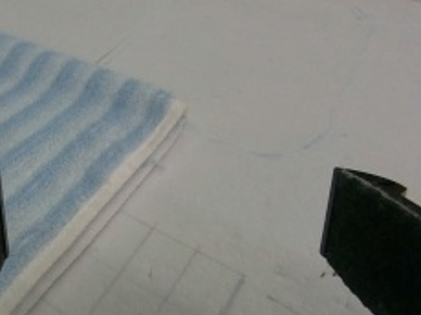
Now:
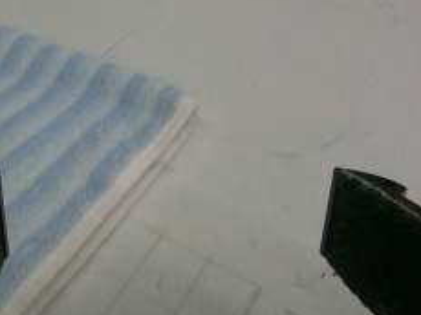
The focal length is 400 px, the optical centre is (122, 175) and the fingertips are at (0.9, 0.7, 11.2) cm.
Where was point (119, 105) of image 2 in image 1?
[113, 108]
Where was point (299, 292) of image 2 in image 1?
[280, 279]
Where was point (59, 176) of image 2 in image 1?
[56, 173]
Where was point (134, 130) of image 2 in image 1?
[127, 131]
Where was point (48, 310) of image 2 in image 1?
[46, 296]
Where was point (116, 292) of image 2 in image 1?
[110, 280]
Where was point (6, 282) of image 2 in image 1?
[6, 271]
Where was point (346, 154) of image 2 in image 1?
[326, 155]
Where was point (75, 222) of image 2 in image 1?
[72, 215]
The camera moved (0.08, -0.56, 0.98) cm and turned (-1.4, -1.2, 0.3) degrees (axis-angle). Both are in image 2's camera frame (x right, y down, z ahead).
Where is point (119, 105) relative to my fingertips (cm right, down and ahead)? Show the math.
Match in image 1: (113, 108)
Lens distortion: small
Without the rotation = (113, 108) rotated by (1.4, 1.2, -0.3) degrees = (121, 98)
Shift in y = 98 - 105 = -7 px, too small to triangulate
Depth by eye ≈ 20.4 cm
Right of the camera = (x - centre x) * depth / focal length = (119 - 122) * 20.4 / 400 = -0.2 cm
Down from the camera = (y - centre y) * depth / focal length = (105 - 175) * 20.4 / 400 = -3.6 cm
From the fingertips = (right, down, depth) - fingertips = (-0.2, -3.6, 20.4) - (0.9, 0.7, 11.2) = (-1.1, -4.3, 9.2) cm
Between the fingers? no
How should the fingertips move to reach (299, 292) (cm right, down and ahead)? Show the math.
Match in image 1: (280, 279)
Lens distortion: small
Without the rotation = (280, 279) rotated by (1.4, 1.2, -0.3) degrees = (289, 269)
Shift in y = 269 - 292 = -23 px
Pixels from centre = 269 - 175 = 94 px
Depth = (focal length * move down - pixels from centre * move ahead) / shift = (400 * (-0.56) - 94 * 0.98) / (-23) = (-224 - 92.12) / (-23) = -316.12 / (-23) = 13.7 cm
Right of the camera = (x - centre x) * depth / focal length = (299 - 122) * 13.7 / 400 = 6.1 cm
Down from the camera = (y - centre y) * depth / focal length = (292 - 175) * 13.7 / 400 = 4.0 cm
From the fingertips = (right, down, depth) - fingertips = (6.1, 4.0, 13.7) - (0.9, 0.7, 11.2) = (5.2, 3.3, 2.5) cm
Between the fingers? no
